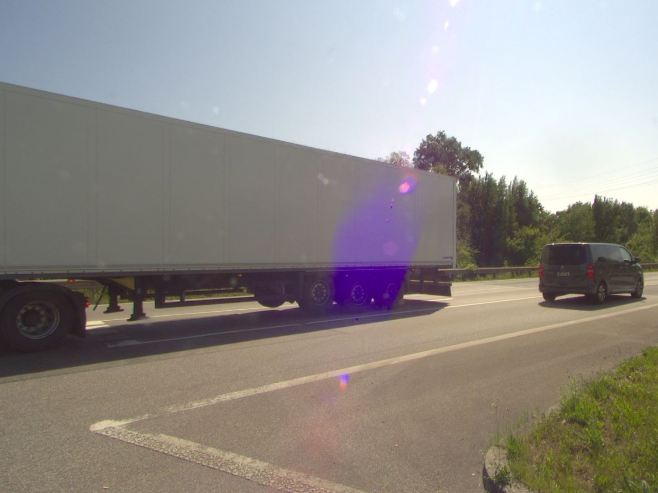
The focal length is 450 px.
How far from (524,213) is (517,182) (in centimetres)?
416

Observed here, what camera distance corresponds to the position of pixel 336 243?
1129 centimetres

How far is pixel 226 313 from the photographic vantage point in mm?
12120

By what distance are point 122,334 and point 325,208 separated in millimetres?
5058

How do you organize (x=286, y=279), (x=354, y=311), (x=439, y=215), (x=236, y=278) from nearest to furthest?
(x=236, y=278), (x=286, y=279), (x=354, y=311), (x=439, y=215)

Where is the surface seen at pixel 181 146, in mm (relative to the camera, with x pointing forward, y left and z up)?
(8937, 2802, 1846)

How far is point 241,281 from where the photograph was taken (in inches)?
403

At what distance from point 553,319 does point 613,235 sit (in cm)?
6427

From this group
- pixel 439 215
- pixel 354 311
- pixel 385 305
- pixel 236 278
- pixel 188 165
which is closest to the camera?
pixel 188 165

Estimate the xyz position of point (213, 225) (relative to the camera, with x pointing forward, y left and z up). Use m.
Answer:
(9.30, 2.31, 0.40)

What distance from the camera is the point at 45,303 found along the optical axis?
313 inches

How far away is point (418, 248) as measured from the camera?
1327 centimetres

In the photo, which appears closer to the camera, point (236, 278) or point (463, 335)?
point (463, 335)

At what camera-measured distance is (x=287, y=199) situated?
410 inches

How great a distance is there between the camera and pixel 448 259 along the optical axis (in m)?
14.2

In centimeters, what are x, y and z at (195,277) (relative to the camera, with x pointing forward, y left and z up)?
(954, 272, -61)

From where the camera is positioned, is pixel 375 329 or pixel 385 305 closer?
pixel 375 329

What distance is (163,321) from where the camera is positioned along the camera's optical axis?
10762 millimetres

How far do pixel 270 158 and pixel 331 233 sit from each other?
91.6 inches

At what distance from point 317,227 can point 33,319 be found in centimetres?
574

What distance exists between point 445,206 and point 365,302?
433cm

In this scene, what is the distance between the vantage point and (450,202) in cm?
1426

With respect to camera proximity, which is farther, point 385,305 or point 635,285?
point 635,285
